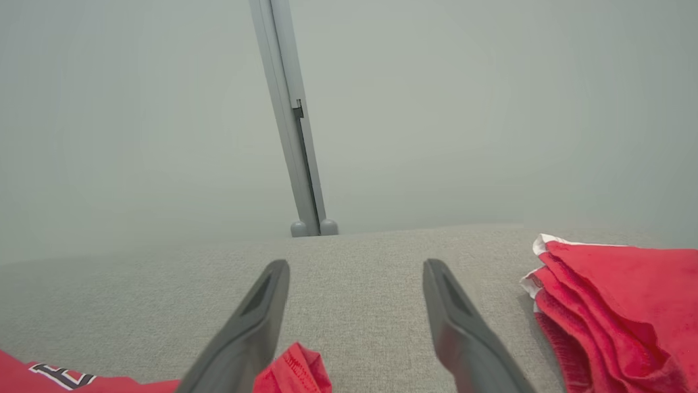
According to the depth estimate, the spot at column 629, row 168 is 66.0 centimetres from the camera.
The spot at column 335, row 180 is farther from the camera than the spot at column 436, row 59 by 11.0 centimetres.
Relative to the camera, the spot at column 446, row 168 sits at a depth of 70.4 centimetres.
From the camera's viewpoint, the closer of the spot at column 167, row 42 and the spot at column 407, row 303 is the spot at column 407, row 303.
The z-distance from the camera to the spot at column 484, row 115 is 65.7 centimetres.
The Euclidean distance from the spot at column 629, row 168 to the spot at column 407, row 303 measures 64.5 centimetres.
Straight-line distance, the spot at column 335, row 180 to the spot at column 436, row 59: 30.4 centimetres.
